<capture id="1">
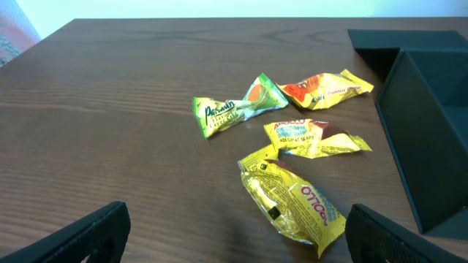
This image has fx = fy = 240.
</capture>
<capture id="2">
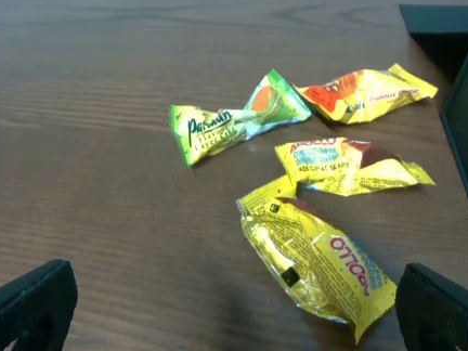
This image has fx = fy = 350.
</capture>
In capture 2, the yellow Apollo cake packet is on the right.
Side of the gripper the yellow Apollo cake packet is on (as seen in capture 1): right
